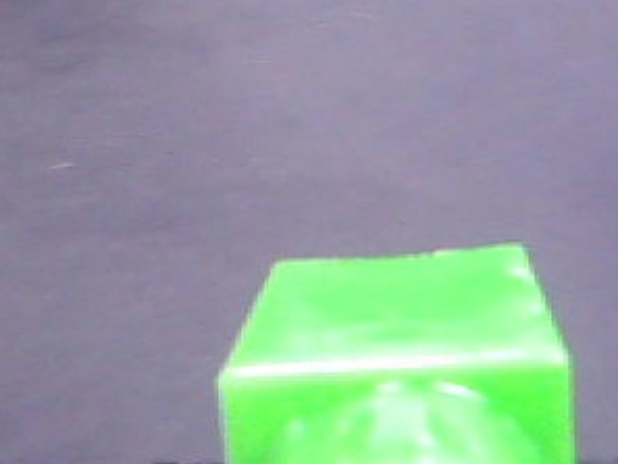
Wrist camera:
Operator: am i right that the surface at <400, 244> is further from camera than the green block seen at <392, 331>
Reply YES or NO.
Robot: YES.
